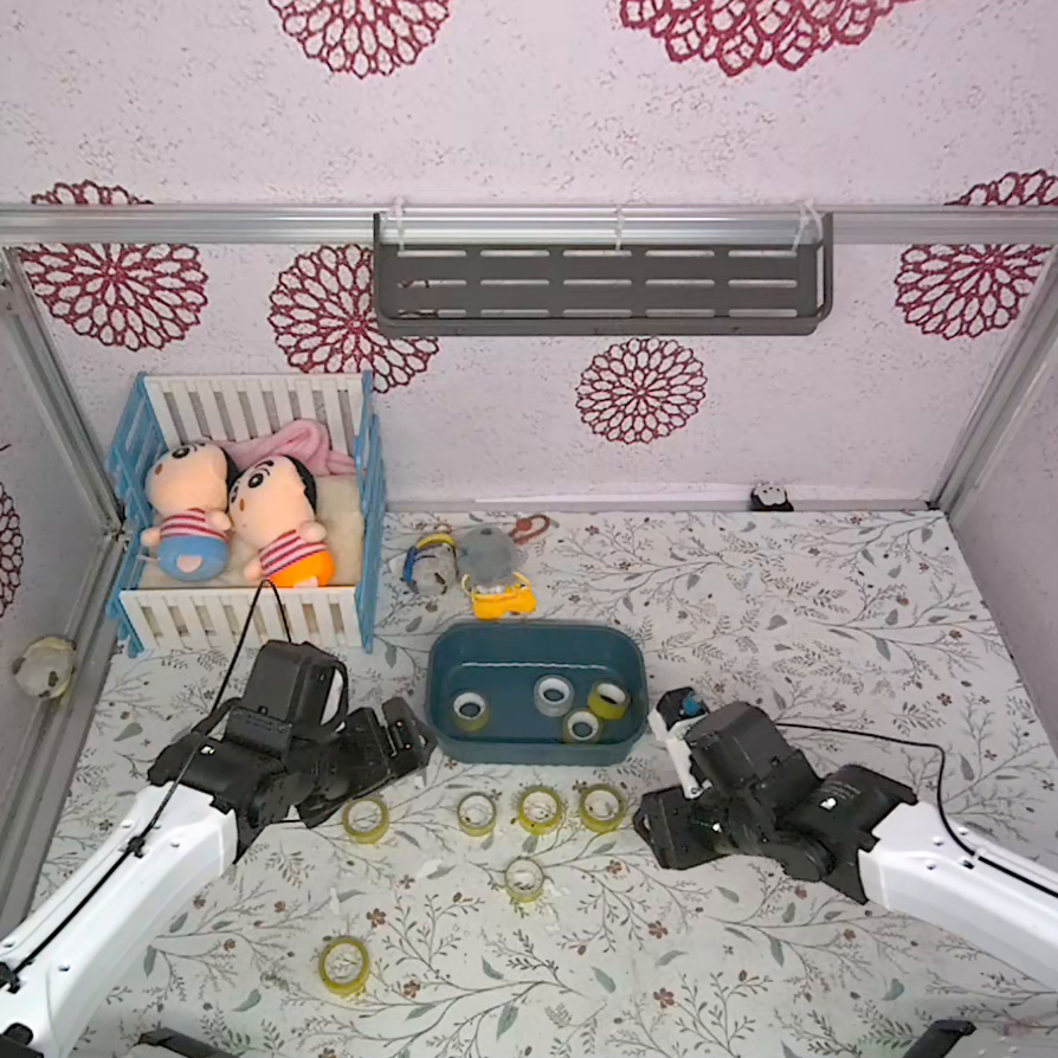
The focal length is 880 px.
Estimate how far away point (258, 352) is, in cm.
109.1
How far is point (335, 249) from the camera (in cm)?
99.6
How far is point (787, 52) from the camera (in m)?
0.842
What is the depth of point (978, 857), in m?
0.531
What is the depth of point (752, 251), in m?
0.994
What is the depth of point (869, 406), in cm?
116.9
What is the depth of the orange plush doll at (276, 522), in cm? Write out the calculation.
Endpoints: (260, 458), (293, 587)
True span ≈ 15.7 cm
Span in the image = √((293 − 260)² + (587 − 458)²) = 133 px
Depth = focal length × true span ÷ span in the image = 880 × 15.7 ÷ 133 = 103.9 cm
